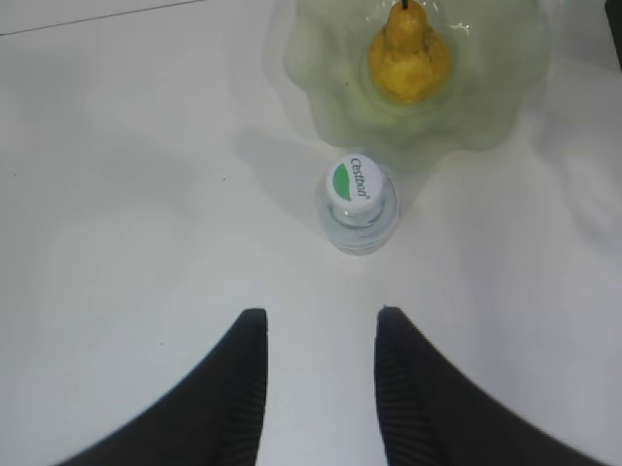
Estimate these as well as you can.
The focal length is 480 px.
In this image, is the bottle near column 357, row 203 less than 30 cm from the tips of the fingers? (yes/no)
Yes
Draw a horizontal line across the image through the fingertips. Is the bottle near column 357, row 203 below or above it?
Above
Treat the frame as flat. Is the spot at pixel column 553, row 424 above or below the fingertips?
Below
